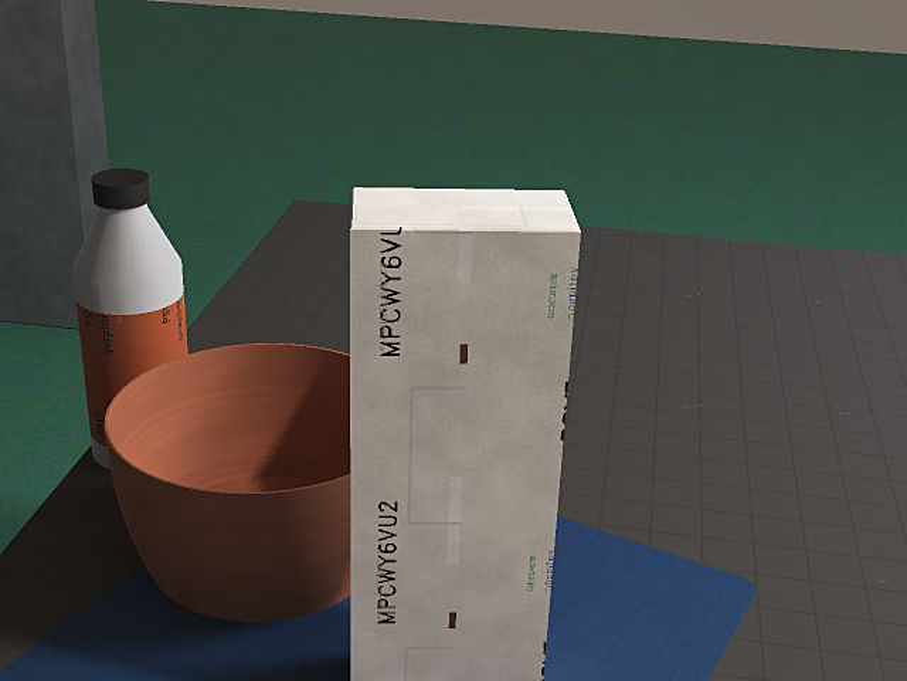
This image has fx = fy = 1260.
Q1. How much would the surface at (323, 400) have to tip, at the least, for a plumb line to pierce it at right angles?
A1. 83 deg

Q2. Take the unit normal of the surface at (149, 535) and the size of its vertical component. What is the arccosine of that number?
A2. 81 deg

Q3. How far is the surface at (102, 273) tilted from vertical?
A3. 26 deg

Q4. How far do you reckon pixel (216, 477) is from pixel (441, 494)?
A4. 24 cm

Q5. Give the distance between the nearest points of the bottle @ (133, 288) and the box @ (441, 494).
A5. 20 cm

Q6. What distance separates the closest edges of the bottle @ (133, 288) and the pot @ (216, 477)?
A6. 3 cm

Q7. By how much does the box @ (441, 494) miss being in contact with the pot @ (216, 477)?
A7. 2 cm

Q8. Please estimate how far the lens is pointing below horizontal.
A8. 26 deg

